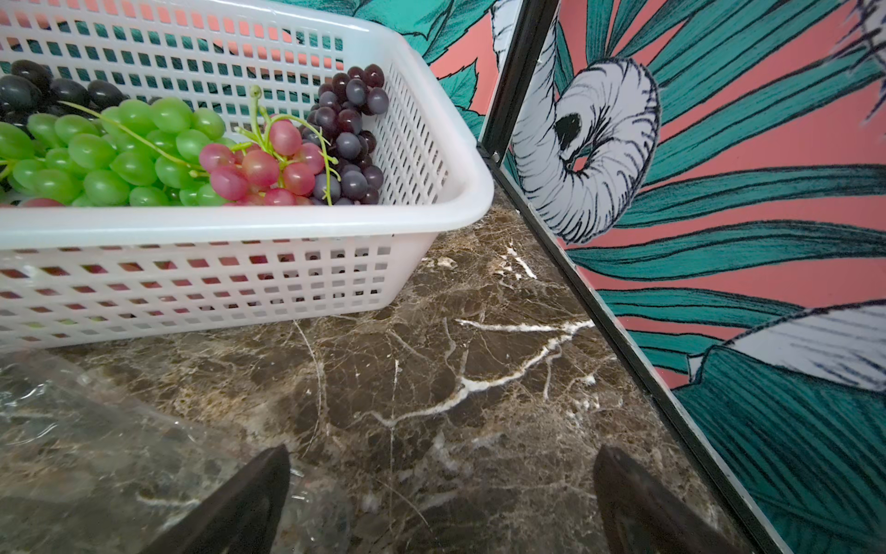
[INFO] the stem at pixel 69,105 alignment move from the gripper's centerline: left 0.244 metres and up 0.096 metres
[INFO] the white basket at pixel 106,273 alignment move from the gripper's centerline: left 0.130 metres and up 0.038 metres
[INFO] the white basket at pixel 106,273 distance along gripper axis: 0.045 metres
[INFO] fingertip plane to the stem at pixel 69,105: 0.166 metres
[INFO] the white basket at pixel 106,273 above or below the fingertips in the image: above
